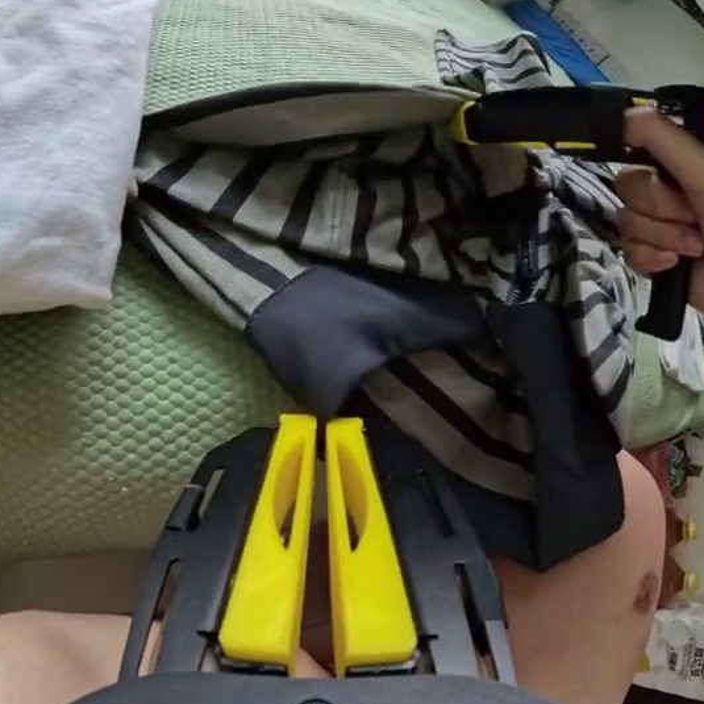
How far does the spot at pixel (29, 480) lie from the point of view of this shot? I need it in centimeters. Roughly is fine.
Around 15 centimeters
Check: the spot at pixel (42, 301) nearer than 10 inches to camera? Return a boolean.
True
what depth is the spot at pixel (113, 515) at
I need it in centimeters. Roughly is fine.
Around 17 centimeters
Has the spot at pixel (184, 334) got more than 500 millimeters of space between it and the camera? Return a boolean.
False
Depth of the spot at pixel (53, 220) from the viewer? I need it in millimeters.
Around 127 millimeters
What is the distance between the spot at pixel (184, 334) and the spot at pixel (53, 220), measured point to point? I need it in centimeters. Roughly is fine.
Around 10 centimeters
